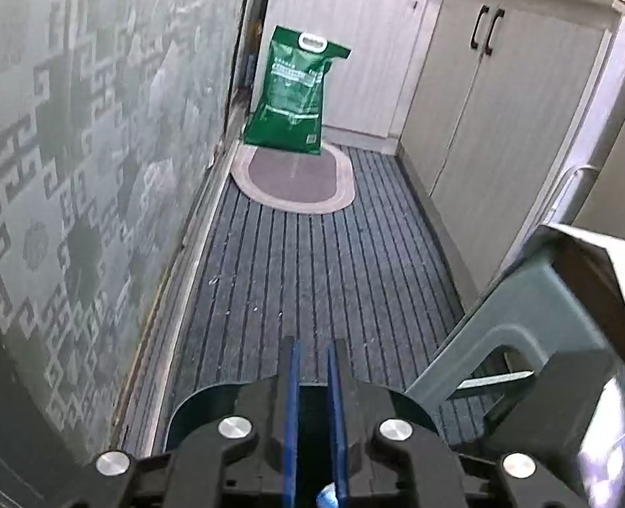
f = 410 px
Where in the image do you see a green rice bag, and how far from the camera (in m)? (293, 92), 1.26 m
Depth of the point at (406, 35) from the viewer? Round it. 1.24 m from the camera.
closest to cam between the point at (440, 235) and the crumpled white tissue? I'd need a view that shows the crumpled white tissue, and this one doesn't.
